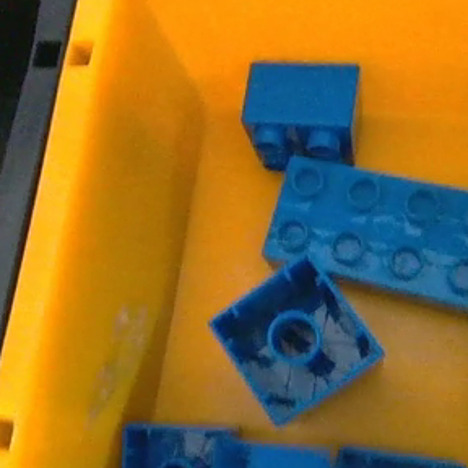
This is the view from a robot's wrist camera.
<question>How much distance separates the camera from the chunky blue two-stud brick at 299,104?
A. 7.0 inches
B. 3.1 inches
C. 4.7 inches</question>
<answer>A. 7.0 inches</answer>
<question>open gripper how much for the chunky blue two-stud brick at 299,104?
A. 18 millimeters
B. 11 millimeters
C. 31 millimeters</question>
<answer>C. 31 millimeters</answer>
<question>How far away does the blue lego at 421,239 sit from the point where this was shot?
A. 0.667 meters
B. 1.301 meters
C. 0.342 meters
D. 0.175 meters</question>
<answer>D. 0.175 meters</answer>
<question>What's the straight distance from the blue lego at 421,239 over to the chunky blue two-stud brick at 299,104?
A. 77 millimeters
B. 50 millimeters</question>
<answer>B. 50 millimeters</answer>
